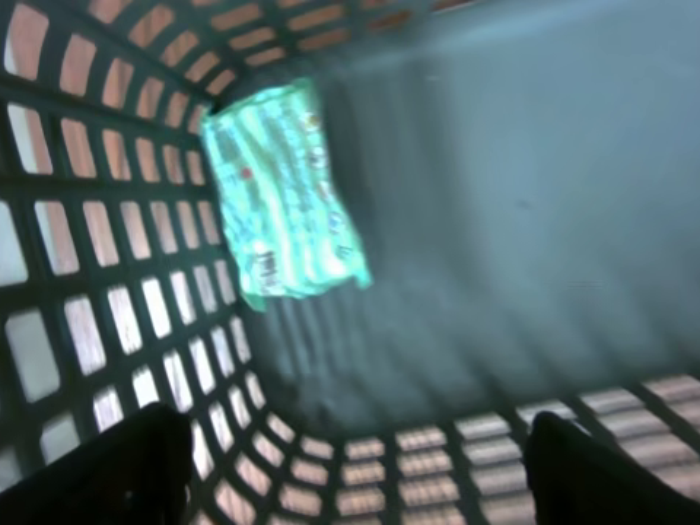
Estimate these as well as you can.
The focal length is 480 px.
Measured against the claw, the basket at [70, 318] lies left.
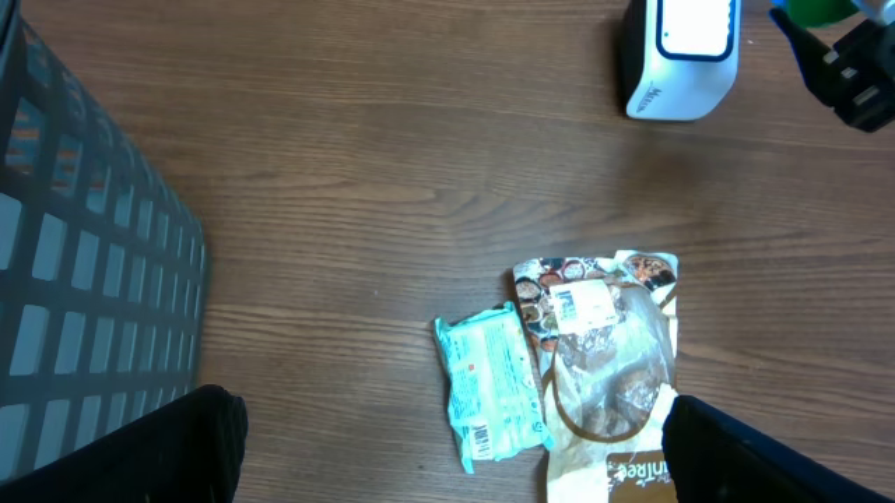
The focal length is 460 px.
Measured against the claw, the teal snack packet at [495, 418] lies right.
